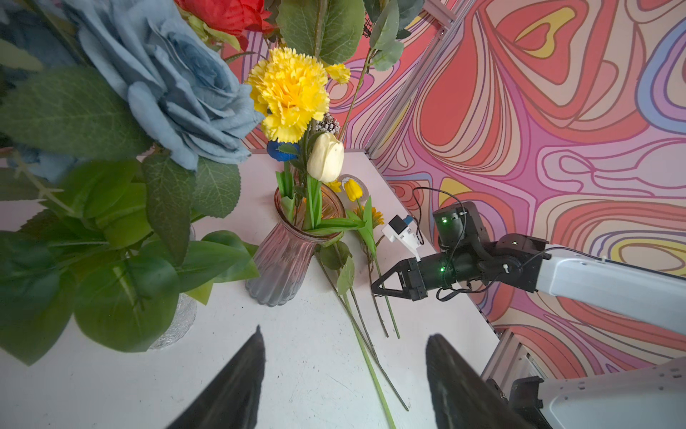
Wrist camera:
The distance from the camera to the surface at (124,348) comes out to 127 mm.
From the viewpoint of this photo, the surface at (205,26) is 179 mm away.
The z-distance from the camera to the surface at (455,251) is 416 mm.
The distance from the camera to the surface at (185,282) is 150 mm.
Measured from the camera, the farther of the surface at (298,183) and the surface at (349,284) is the surface at (349,284).
